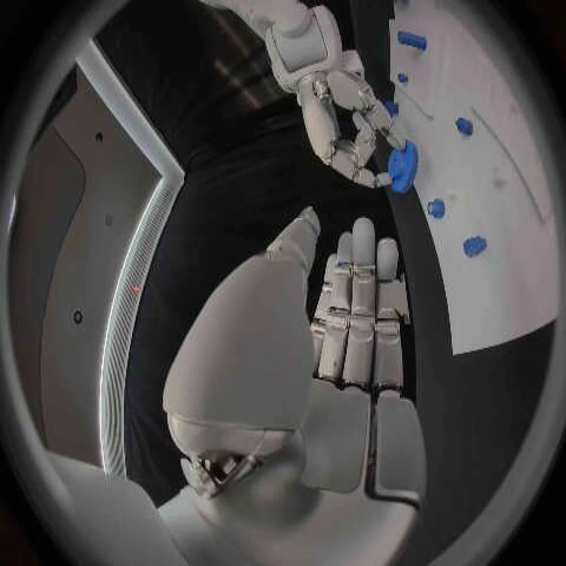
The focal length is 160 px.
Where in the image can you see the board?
(507, 199)

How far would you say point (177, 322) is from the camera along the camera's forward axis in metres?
0.77

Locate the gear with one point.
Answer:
[405,166]

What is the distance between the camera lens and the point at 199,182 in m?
1.20

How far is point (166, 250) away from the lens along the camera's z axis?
3.307 feet

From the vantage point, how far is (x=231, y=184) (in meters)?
1.02

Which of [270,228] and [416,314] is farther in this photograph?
[270,228]

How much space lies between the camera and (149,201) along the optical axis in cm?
97.4

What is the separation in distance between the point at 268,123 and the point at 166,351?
5.160 ft

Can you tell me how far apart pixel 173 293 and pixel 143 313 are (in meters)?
0.37

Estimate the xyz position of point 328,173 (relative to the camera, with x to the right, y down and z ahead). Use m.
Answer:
(0.241, -0.507, 0.809)

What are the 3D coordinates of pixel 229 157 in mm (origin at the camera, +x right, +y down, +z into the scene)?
(-496, -896, 1179)

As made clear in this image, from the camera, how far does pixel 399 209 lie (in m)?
0.30

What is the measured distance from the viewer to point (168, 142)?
1.03m

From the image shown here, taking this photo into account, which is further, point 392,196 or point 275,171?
point 275,171

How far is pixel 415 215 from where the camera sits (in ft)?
0.76

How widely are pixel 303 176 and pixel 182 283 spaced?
0.89 metres

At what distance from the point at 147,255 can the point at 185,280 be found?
1.785 feet
